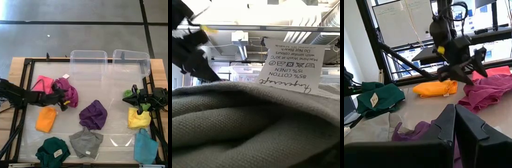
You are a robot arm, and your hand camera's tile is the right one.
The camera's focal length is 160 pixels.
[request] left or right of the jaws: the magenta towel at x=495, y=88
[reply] right
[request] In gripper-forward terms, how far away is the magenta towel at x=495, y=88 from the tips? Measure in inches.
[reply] 12.8
